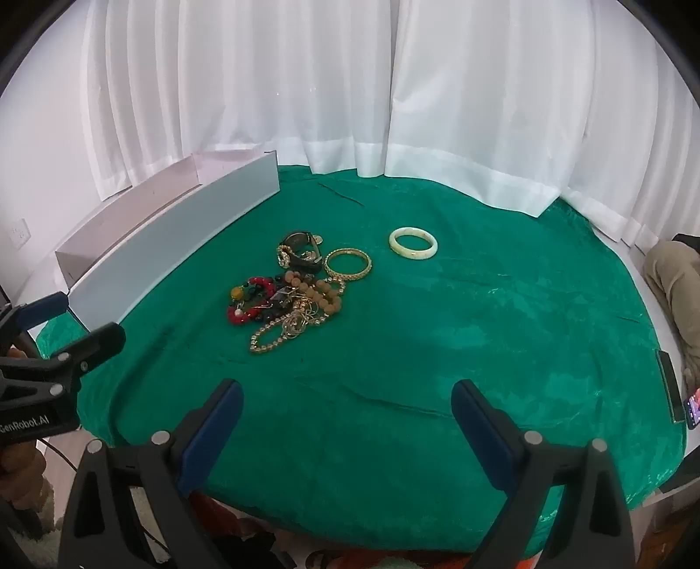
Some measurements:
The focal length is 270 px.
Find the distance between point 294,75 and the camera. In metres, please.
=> I'd estimate 0.48 metres.
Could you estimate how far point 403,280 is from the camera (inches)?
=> I'd say 14 inches.
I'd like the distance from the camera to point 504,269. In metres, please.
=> Depth: 0.37 metres.
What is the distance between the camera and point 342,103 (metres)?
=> Its depth is about 0.52 metres.
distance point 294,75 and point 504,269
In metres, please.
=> They're about 0.64 metres apart.
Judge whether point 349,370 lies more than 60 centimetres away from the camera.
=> no
